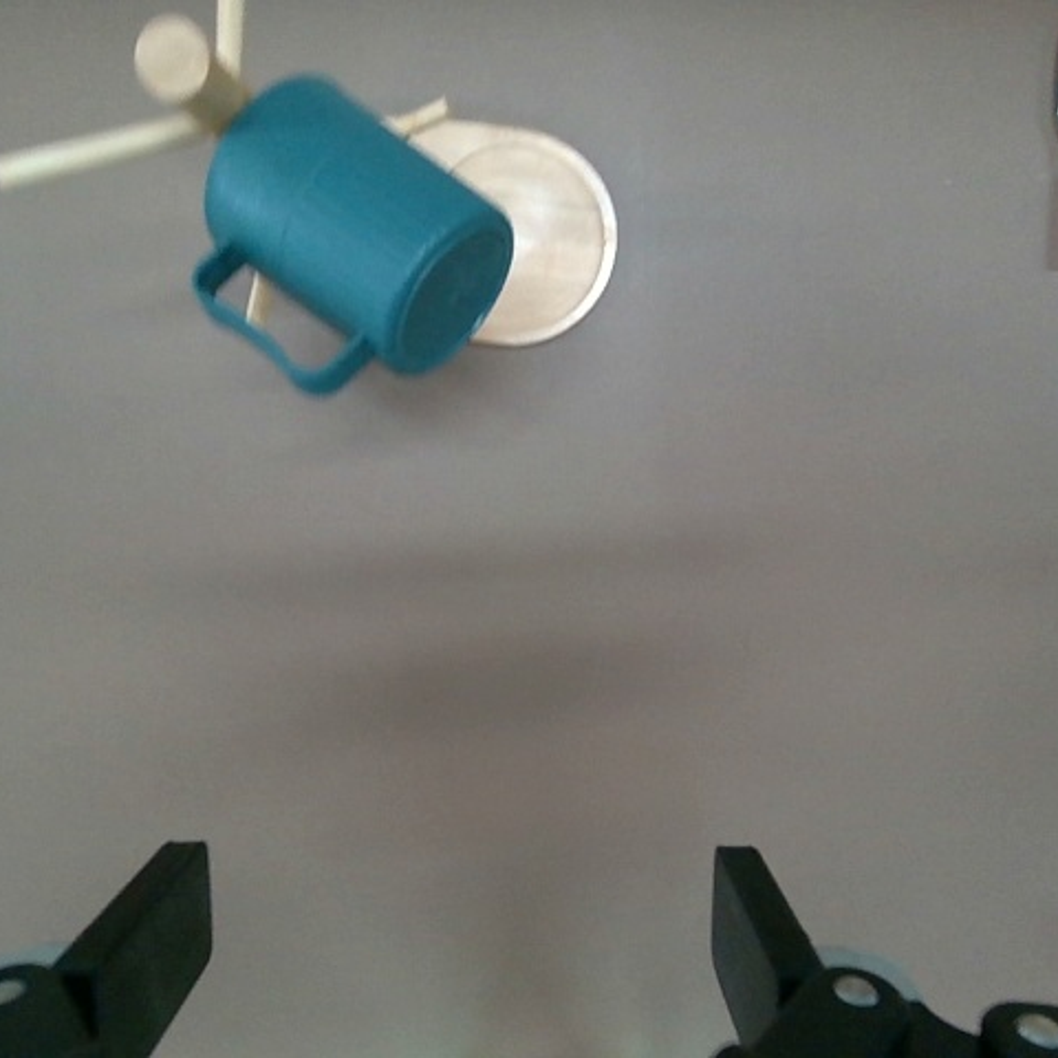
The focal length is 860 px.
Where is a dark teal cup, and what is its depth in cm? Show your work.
Position in the image: (320, 199)
Opposite edges: (214, 155), (461, 347)
Span in the image = √((461 - 214)² + (347 - 155)²) = 313 px
Actual span ≈ 12.7 cm
Depth = focal length · actual span / span in the image = 860 · 12.7 / 313 = 34.9 cm
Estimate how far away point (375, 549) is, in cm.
60.3
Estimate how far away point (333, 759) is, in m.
0.632
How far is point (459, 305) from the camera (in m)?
0.368
